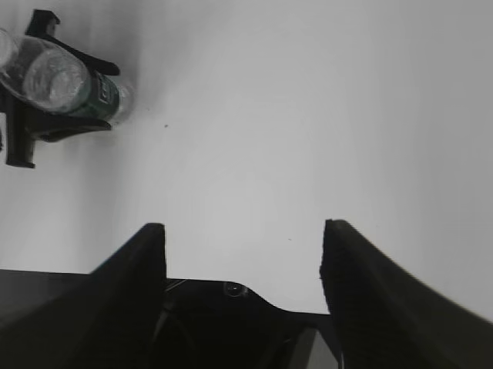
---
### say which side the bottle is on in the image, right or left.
Left

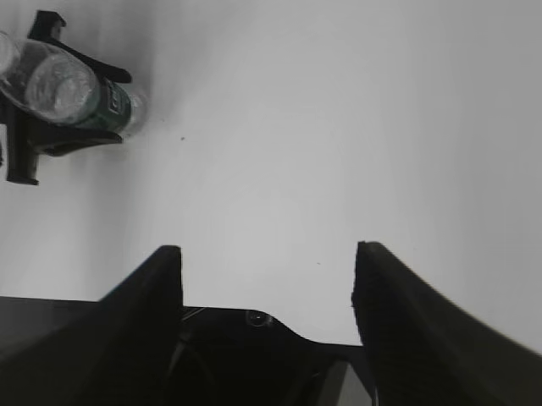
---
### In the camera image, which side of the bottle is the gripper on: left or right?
Right

